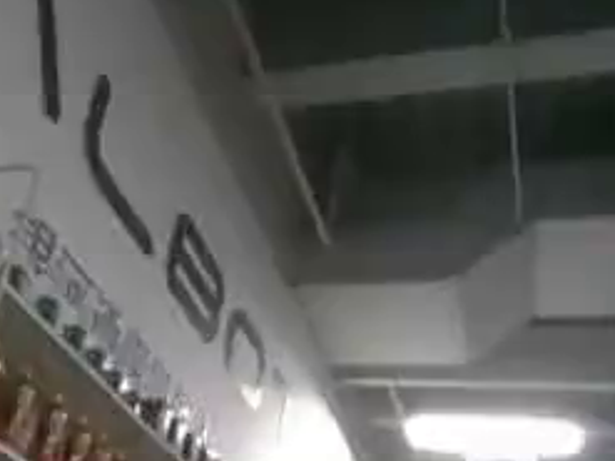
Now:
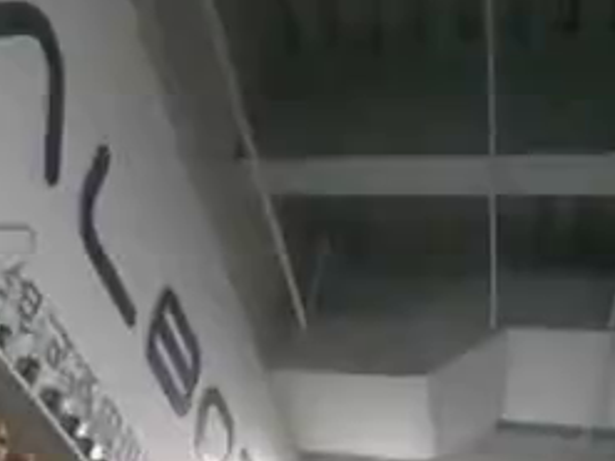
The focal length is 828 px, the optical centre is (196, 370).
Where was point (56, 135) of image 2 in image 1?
[52, 68]
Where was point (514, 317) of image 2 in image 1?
[540, 210]
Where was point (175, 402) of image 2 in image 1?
[201, 328]
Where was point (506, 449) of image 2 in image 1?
[541, 346]
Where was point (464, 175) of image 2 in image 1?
[478, 66]
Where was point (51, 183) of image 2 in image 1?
[52, 118]
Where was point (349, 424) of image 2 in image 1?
[380, 335]
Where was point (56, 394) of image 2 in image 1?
[78, 332]
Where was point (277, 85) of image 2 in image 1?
out of view
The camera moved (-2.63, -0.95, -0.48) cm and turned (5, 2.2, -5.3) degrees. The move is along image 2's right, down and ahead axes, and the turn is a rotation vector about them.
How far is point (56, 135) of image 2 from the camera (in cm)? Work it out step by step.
Same point in image 1: (52, 68)
Lens distortion: small
Corrected for the turn = (52, 68) rotated by (-5, -2.2, 5.3) degrees = (48, 133)
Shift in x = 48 − 56 = -8 px, too small to triangulate
Depth ≈ 290.2 cm
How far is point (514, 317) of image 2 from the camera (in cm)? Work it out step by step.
Same point in image 1: (540, 210)
Lens distortion: small
Corrected for the turn = (540, 210) rotated by (-5, -2.2, 5.3) degrees = (509, 316)
Shift in x = 509 − 514 = -5 px, too small to triangulate
Depth ≈ 472.3 cm
